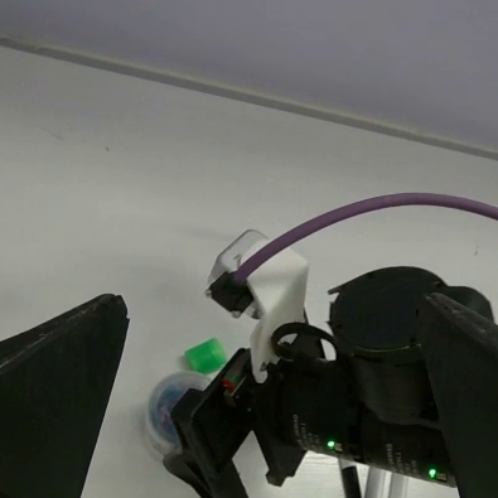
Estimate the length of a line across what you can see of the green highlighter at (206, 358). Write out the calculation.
Physical size: about 3.3 cm
Opposite edges: (189, 367), (223, 350)
Size in pixels = sqrt((223 - 189)^2 + (367 - 350)^2) = 38 px
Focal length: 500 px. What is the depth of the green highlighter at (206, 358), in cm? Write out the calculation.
Depth = focal length * physical size / size in pixels = 500 * 3.3 / 38 = 43.4 cm
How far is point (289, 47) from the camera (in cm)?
66.1
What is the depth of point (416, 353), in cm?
20.7
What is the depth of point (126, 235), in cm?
49.6
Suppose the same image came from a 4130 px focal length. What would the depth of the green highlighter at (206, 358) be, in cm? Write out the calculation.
Depth = focal length * physical size / size in pixels = 4130 * 3.3 / 38 = 358.7 cm
